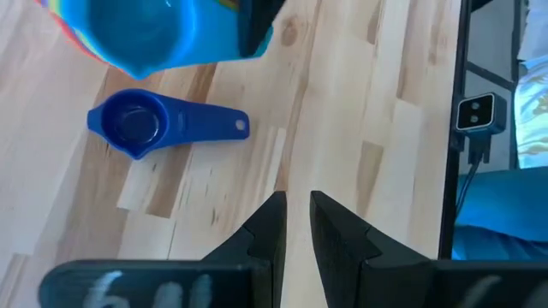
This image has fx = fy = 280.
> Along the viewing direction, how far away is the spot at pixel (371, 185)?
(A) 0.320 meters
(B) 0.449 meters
(A) 0.320 meters
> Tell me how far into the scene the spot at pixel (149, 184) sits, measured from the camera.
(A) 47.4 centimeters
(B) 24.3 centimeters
(B) 24.3 centimeters
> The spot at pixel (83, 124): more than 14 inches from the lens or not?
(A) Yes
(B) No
(B) No
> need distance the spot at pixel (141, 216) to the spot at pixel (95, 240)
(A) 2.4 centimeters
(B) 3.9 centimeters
(B) 3.9 centimeters
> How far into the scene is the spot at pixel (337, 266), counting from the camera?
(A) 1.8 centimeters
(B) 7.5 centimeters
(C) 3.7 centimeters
(B) 7.5 centimeters
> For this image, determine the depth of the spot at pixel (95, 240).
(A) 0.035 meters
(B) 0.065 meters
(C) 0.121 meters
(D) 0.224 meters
(D) 0.224 meters
